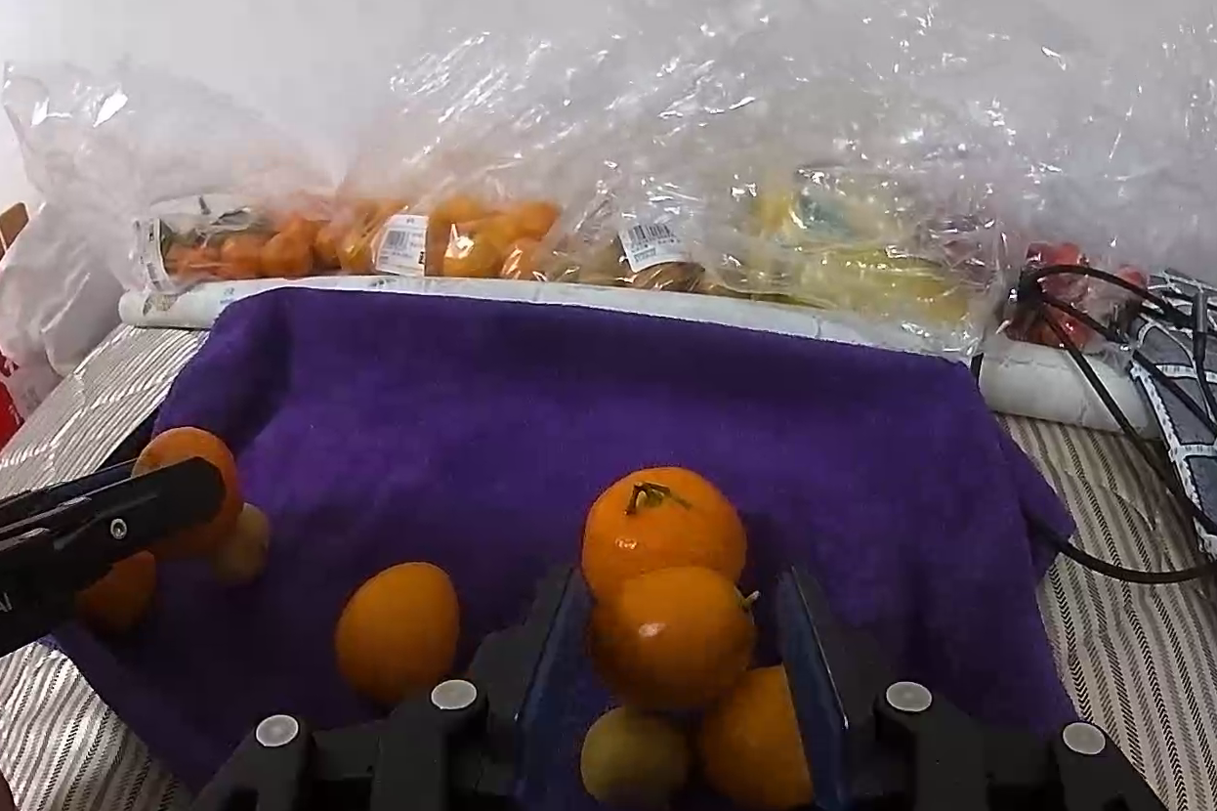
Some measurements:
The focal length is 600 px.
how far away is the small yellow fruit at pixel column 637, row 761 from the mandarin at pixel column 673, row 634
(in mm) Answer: ~32 mm
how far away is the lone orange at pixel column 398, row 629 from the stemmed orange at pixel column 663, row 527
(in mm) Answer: ~72 mm
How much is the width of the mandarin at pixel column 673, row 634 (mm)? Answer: 34 mm
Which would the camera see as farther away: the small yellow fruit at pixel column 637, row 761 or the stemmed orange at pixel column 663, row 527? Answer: The farther one is the stemmed orange.
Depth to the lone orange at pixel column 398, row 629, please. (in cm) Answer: Approximately 13.0 cm.
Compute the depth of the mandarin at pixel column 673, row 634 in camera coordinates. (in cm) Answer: 11.3 cm from the camera.
